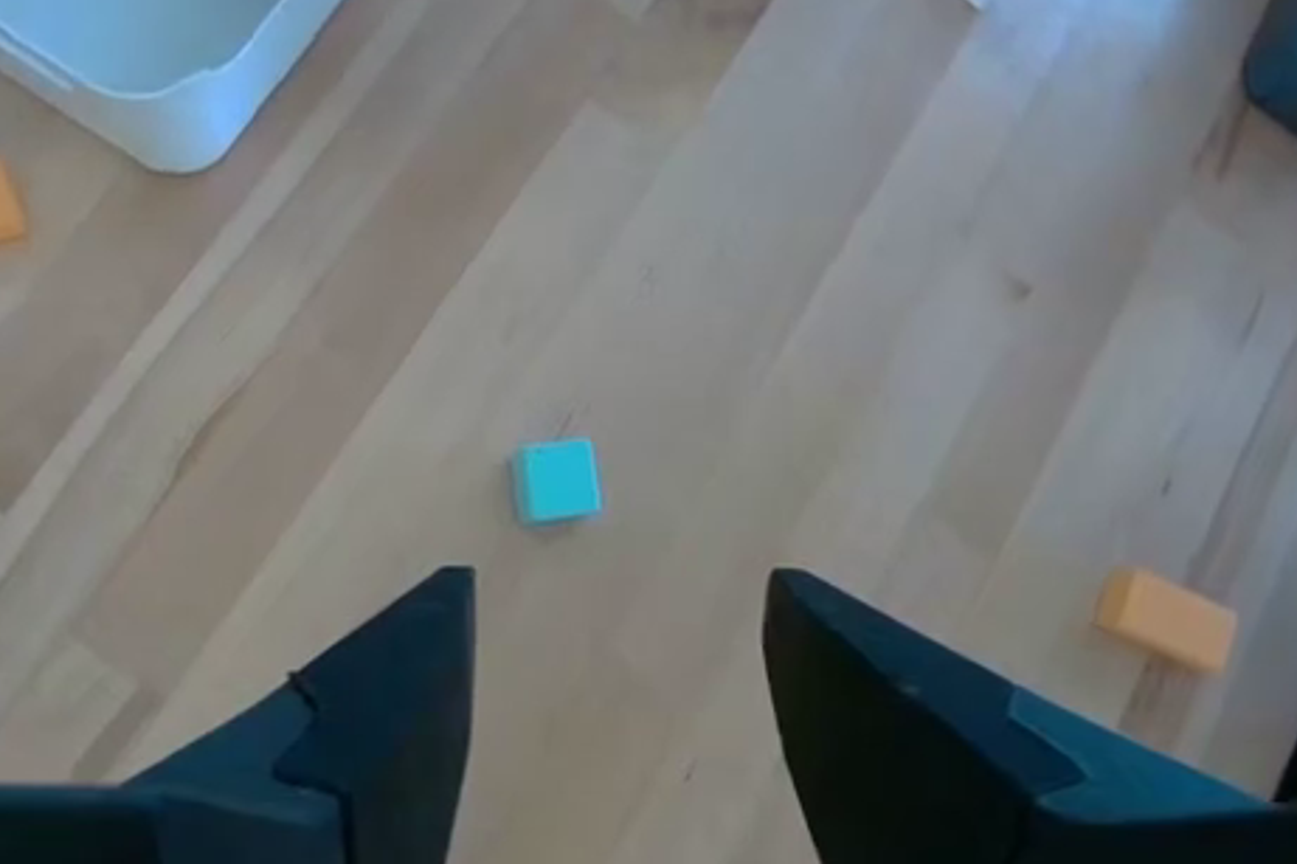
Set the gripper width for the teal cube @ [558, 477]: how wide is it, in centimeters? Best guess: 3.5cm.
Estimate the distance from the camera to the teal cube @ [558, 477]. (in centimeters) About 37.6cm from the camera.
